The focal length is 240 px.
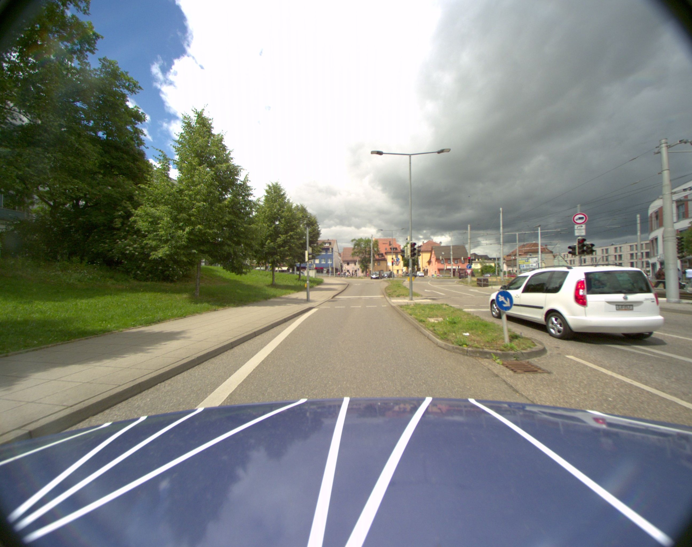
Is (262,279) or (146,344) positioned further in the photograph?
(262,279)

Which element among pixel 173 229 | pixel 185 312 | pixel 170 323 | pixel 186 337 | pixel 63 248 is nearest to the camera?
pixel 186 337

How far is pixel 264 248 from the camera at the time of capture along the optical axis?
817 inches

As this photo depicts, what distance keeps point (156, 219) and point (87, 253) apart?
10497mm

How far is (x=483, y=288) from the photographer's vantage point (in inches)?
913

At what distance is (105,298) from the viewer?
10.1 m

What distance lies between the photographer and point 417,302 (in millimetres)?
14421

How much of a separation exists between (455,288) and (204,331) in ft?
81.8

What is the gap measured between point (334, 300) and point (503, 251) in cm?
3051

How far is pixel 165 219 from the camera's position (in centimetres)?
961

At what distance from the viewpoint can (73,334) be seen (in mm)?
5688

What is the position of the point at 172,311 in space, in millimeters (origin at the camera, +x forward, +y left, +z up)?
(8814, 6339, -1270)

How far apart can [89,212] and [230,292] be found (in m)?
8.90

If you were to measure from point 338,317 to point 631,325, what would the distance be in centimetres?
761

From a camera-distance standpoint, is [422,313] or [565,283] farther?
[422,313]

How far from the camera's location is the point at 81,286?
11.4 meters

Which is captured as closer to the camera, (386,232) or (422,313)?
(422,313)

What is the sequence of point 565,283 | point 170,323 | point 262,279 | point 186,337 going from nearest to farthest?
point 565,283 < point 186,337 < point 170,323 < point 262,279

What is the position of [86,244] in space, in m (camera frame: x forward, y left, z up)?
(15.23, 16.33, 1.96)

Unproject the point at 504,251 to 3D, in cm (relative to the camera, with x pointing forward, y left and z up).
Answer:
(3487, -2250, 346)

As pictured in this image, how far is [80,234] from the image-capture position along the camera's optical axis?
51.1ft

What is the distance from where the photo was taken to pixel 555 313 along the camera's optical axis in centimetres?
538

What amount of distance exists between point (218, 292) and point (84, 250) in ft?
30.9
